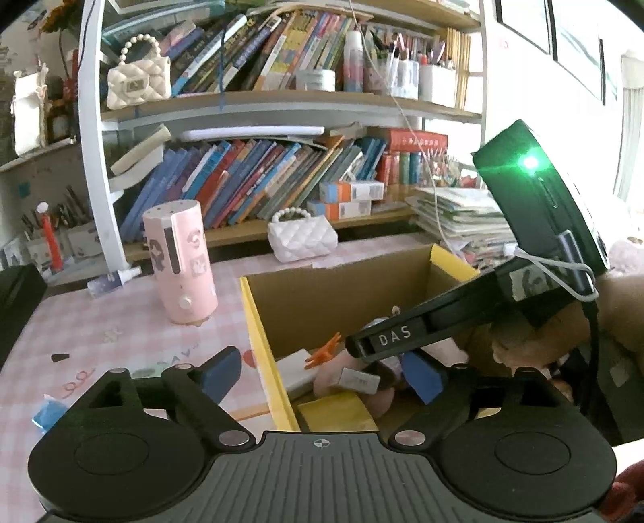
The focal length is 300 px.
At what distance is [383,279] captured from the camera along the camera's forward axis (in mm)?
348

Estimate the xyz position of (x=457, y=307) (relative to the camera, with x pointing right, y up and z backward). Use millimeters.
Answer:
(60, -13, -126)

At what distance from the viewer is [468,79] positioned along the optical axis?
64.7 centimetres

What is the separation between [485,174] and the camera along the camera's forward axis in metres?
0.11

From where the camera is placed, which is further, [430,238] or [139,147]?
[430,238]

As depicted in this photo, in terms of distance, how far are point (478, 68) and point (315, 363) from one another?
889 mm

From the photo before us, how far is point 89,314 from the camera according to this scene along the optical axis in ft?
1.33

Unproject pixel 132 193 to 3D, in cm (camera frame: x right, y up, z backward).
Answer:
(-41.3, 18.1, -53.7)

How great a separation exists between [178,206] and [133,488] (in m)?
0.38

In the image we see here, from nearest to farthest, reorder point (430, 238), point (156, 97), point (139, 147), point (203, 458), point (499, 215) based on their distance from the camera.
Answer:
point (203, 458), point (156, 97), point (139, 147), point (499, 215), point (430, 238)

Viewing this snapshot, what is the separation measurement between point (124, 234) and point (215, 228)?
21.1 centimetres

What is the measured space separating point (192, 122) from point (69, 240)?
0.43 meters

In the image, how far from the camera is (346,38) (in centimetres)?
51.3

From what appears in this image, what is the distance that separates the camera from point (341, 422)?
0.19 metres

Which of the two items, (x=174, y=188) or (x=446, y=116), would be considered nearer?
(x=174, y=188)

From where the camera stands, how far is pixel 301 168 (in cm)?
64.7

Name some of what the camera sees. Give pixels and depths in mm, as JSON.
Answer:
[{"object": "small grey-white box", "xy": [358, 378], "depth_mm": 211}]

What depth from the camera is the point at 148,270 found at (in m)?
0.54
